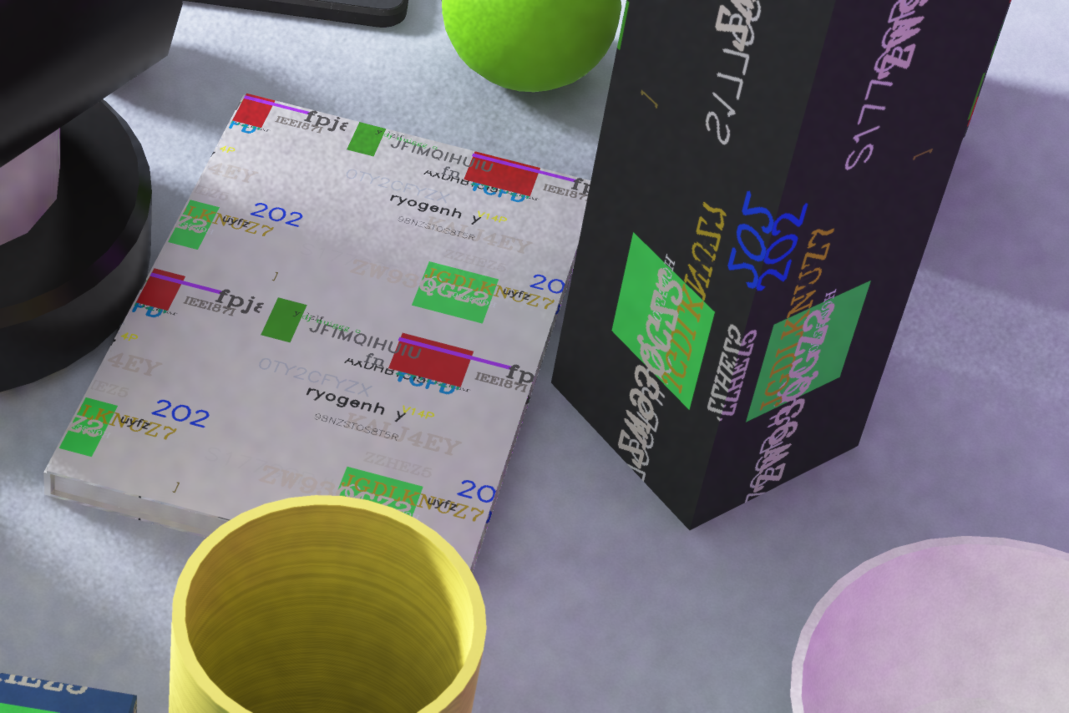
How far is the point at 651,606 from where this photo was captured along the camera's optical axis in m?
0.69

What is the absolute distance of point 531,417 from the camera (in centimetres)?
73.4

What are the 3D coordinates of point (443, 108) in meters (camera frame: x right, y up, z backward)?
(-0.033, 0.089, -0.835)

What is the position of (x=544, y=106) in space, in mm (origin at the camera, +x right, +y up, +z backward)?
(3, 91, -844)

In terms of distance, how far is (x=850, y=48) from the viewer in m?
0.59

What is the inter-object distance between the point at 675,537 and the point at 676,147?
12.9 centimetres

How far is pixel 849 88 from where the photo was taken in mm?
598

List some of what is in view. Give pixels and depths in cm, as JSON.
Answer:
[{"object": "book", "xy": [330, 331], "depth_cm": 73.4}]

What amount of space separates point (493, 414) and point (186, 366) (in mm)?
95

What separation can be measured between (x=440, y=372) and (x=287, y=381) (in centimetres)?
4.8

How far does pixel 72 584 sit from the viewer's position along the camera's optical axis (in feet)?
2.18

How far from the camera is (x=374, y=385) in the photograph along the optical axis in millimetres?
720

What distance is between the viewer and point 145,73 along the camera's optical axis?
0.83 meters

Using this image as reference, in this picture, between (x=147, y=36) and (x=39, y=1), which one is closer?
(x=39, y=1)

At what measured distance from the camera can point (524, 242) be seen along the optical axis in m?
0.78

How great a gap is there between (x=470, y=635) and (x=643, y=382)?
16.7 cm

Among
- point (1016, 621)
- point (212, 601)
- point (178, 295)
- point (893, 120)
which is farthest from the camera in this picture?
point (178, 295)

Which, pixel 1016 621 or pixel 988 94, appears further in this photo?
pixel 988 94
